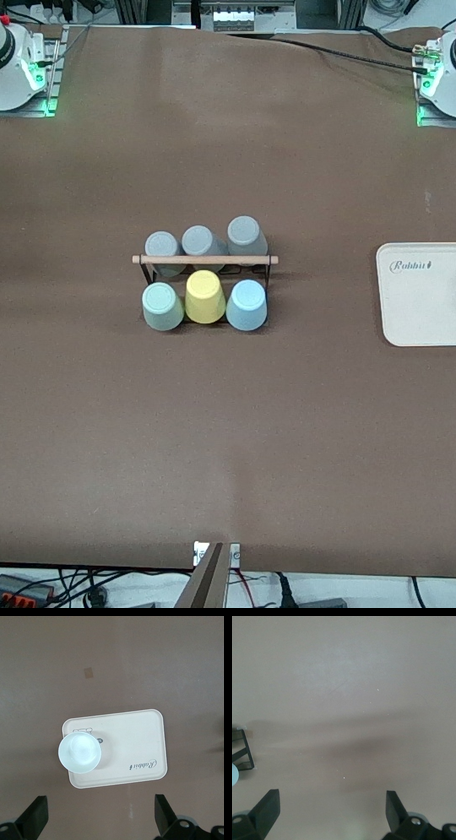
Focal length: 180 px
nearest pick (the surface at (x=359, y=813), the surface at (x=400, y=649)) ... the surface at (x=400, y=649)
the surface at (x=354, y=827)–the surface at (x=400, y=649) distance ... 23.6 inches
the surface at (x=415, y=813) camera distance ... 24.1 inches
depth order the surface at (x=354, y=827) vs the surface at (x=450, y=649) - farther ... the surface at (x=354, y=827)
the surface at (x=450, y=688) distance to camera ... 20.7 inches
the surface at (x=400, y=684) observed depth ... 20.7 inches
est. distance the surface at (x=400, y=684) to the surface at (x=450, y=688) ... 5.9 inches
